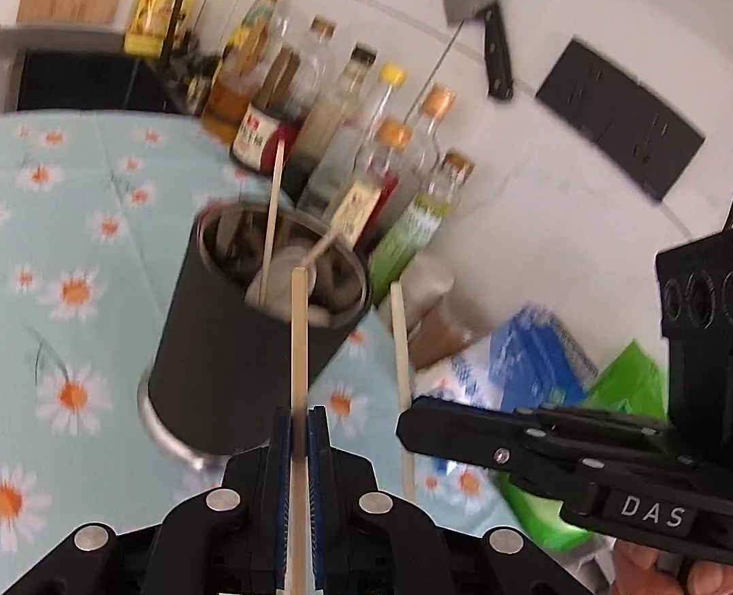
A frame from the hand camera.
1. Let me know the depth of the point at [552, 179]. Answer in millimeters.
The point at [552, 179] sits about 399 millimeters away.
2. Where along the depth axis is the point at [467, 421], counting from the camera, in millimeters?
Approximately 140 millimeters.
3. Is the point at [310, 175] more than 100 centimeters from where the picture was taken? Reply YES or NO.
NO.
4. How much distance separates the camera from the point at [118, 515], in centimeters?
I'd estimate 20.9 centimeters.
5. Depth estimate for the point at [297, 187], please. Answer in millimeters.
574 millimeters, roughly.
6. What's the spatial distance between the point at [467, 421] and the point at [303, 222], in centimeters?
About 16.8 centimeters apart.
